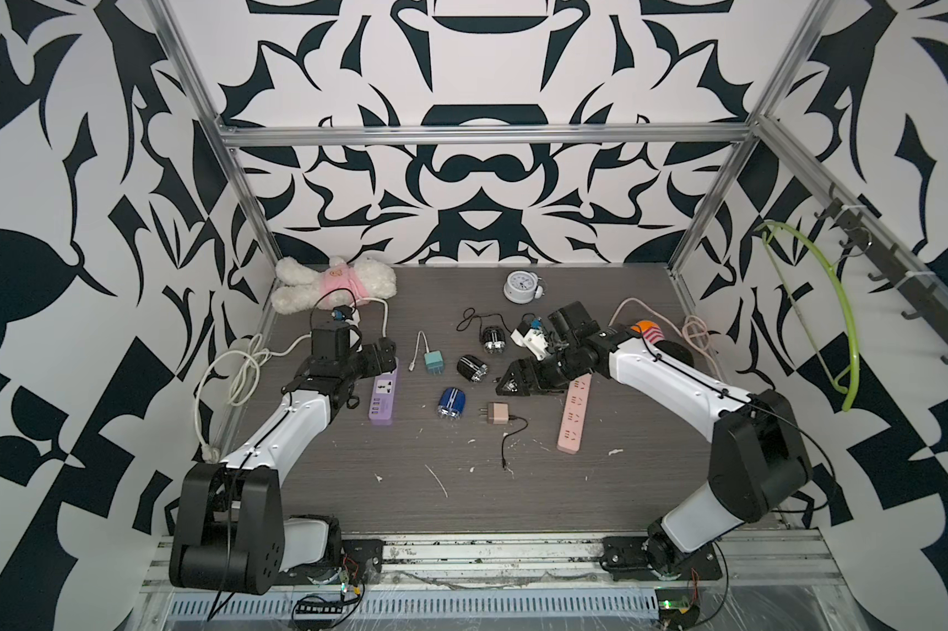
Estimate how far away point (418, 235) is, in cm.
117.9
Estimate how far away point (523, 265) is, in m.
1.263
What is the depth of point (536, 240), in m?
1.212
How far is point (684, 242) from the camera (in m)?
1.180
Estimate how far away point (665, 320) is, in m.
1.039
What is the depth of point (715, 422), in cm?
46.1
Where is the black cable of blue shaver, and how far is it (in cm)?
(512, 416), 92.1 cm
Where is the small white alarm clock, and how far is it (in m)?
(520, 287), 1.124 m
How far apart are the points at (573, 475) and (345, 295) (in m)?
0.661
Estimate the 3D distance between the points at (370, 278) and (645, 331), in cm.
69.0
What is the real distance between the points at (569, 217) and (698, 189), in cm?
32.7
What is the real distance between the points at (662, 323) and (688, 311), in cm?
20.8
